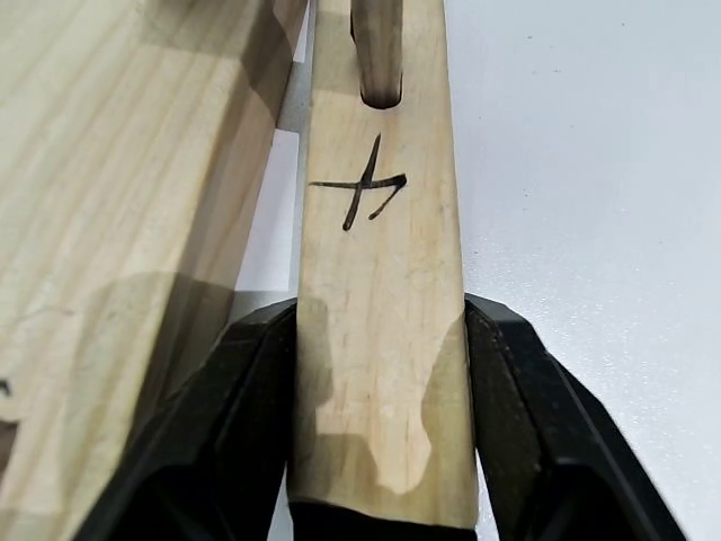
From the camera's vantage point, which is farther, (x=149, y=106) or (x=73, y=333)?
(x=149, y=106)

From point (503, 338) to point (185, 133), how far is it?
10.3 cm

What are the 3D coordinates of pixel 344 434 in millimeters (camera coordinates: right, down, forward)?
(-7, 33, 76)

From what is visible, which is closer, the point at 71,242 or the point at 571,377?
the point at 571,377

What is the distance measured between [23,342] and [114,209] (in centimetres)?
3.8

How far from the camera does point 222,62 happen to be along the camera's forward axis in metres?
0.105

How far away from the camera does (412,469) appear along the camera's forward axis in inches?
2.99

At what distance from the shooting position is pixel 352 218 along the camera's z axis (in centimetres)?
9.7

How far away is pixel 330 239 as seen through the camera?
0.312 feet

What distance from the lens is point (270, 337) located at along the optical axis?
71 millimetres

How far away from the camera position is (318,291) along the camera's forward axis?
0.086 m

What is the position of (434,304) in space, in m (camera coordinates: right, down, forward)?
(0.016, 0.005, 0.088)

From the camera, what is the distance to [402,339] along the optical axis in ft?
0.278

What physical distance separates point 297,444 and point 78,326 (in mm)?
59

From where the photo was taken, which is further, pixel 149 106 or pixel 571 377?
pixel 149 106

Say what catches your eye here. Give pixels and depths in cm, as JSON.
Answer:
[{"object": "pen cross", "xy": [365, 183], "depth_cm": 10.0}]

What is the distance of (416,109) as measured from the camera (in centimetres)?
10.6
